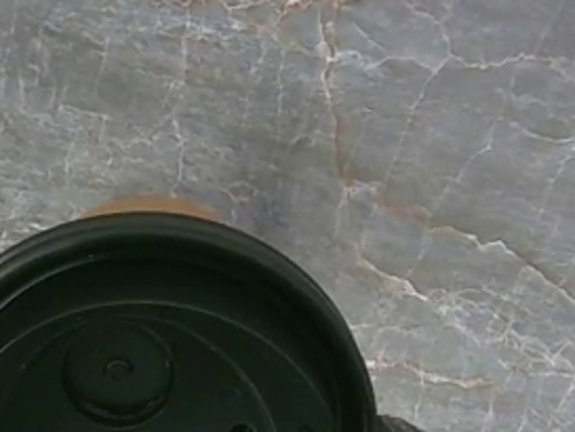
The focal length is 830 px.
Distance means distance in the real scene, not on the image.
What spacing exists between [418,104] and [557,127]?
0.039 meters

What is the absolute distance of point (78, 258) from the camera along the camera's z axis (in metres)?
0.135

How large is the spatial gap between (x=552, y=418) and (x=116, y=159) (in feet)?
0.513

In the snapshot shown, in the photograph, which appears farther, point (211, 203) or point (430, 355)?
point (430, 355)

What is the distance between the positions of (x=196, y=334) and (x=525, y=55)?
0.468 ft

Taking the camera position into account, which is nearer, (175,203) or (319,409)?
(319,409)

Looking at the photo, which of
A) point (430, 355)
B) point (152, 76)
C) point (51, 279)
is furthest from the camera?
point (430, 355)

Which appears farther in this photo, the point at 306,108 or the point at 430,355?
the point at 430,355

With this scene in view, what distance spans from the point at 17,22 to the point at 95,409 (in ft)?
0.396

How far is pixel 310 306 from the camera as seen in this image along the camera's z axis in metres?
0.145

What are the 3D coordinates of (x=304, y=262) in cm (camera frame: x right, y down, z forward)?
(0.4, 1.4, 24.2)

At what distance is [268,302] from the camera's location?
141 mm

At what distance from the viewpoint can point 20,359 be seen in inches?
5.14

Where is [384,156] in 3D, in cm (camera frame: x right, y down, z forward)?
(2.6, -1.6, 23.8)

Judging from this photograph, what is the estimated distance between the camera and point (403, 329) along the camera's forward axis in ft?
0.825

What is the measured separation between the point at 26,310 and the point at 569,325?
0.592ft

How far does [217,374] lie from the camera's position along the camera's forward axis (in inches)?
5.39

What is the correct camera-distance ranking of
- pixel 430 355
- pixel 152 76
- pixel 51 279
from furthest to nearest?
pixel 430 355, pixel 152 76, pixel 51 279

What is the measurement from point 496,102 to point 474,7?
0.084 ft

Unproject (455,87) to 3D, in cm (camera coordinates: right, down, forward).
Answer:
(4.4, -3.3, 23.7)

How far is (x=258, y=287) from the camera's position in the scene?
141 millimetres

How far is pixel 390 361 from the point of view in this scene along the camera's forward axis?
25.3 cm

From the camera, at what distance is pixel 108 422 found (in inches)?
5.37
